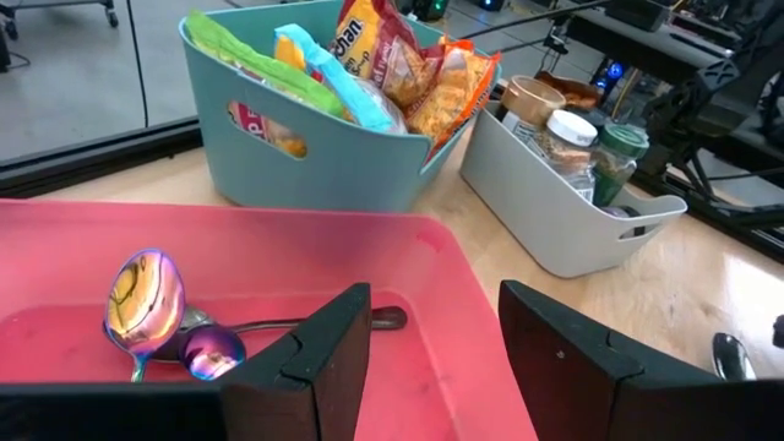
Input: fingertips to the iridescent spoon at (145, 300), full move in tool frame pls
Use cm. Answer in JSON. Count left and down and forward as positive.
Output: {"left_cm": 13.5, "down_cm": 4.7, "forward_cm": 7.5}
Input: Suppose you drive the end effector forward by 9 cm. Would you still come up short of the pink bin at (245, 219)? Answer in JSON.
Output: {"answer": true}
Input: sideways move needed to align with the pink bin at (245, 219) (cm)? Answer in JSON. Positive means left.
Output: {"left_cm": 9.4}
